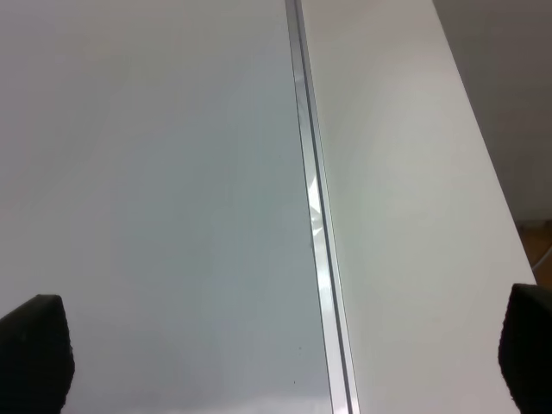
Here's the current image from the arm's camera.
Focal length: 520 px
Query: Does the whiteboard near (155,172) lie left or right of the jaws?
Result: left
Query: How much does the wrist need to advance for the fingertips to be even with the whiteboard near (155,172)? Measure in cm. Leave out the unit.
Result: 33.4
